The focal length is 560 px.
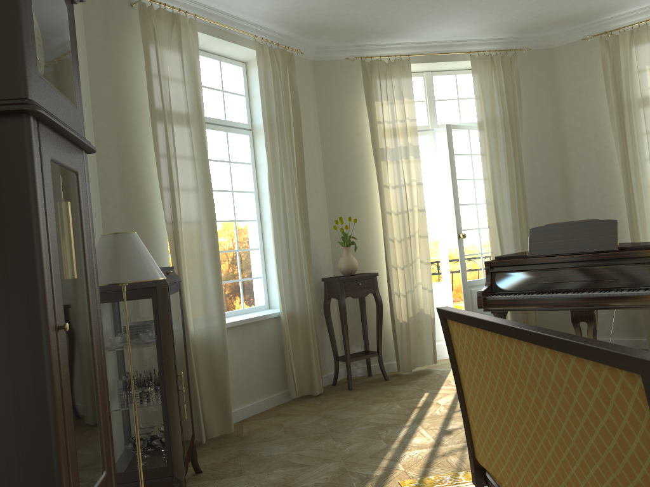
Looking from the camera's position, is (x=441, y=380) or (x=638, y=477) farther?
(x=441, y=380)

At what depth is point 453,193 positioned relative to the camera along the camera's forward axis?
6.33 metres

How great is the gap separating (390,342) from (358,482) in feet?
9.63

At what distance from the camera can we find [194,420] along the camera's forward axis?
4322 mm

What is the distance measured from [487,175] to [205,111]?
10.2ft

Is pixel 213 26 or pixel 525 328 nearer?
pixel 525 328

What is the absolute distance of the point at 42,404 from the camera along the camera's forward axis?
1.43 m

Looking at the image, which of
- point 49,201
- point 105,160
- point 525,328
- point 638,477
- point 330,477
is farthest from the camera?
point 105,160

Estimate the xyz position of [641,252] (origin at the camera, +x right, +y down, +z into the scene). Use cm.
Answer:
(245, 7, 437)

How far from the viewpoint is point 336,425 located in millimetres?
4478

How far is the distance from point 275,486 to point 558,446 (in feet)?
7.11

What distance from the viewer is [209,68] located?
17.7 ft

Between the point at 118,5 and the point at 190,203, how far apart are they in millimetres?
1593

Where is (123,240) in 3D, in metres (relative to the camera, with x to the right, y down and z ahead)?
(-0.89, -0.02, 2.49)

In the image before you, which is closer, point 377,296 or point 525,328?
point 525,328

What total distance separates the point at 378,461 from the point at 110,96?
10.5 feet

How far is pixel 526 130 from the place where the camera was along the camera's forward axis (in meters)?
6.49

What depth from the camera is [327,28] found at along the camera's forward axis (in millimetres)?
5600

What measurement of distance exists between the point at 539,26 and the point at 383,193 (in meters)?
2.50

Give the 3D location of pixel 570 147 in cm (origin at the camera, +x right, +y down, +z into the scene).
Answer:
(283, -111, 647)

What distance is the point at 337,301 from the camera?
20.2 feet

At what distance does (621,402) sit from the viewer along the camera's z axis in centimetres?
131

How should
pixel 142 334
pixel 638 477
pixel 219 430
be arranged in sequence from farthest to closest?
pixel 219 430, pixel 142 334, pixel 638 477
